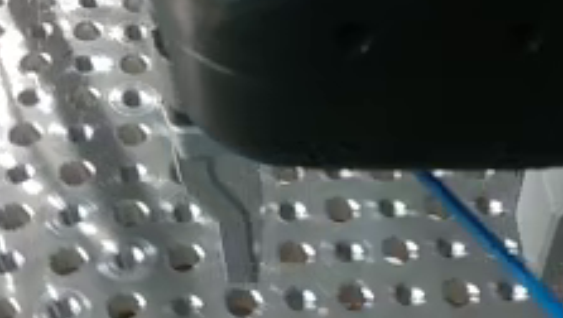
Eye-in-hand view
Prompt: How far is the spot at pixel (29, 208) from where the picture was taken in mm? Answer in JSON.
Response: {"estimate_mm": 204}

Prompt: How far is the spot at pixel (412, 299) from where the picture was taken in mm? Answer in JSON.
Response: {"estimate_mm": 196}

Prompt: How far is the spot at pixel (311, 296) from where the picture was taken in mm? Answer in JSON.
Response: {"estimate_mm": 192}

Prompt: How far is the spot at pixel (511, 301) from where the picture was taken in mm? Answer in JSON.
Response: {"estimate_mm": 195}

Prompt: How far is the spot at pixel (107, 228) from where the picture was taken in mm? Answer in JSON.
Response: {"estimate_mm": 201}

